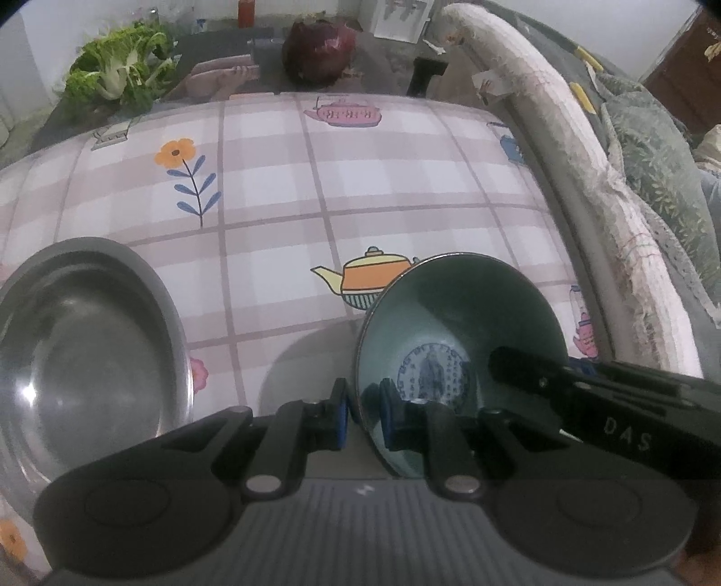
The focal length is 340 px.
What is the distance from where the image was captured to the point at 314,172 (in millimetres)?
246

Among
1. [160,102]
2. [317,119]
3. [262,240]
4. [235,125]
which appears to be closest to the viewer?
[262,240]

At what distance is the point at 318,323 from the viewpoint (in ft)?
0.673

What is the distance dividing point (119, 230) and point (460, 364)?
9.90 inches

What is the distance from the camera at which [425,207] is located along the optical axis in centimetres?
25.7

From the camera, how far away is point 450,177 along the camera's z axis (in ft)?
0.912

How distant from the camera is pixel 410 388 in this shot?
0.587 feet

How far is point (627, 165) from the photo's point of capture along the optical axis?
273 mm

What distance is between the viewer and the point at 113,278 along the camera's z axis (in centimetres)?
15.1

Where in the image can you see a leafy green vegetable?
[117,72]

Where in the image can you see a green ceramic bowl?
[455,316]

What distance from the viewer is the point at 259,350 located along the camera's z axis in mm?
191

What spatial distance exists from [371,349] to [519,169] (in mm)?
282

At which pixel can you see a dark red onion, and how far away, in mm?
(320,50), 311 mm

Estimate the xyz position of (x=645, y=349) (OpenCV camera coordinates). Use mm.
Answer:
(267, 40, 233)

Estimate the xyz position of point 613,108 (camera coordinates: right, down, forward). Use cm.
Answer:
(38.9, -31.0, 34.3)

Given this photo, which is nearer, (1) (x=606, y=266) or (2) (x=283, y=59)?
(1) (x=606, y=266)

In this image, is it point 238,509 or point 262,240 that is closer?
point 238,509

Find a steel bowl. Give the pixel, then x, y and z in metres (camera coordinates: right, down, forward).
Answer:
(86, 343), at (-0.173, 0.022, 0.156)

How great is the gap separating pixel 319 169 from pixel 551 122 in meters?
0.280

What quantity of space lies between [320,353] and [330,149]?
0.170 metres
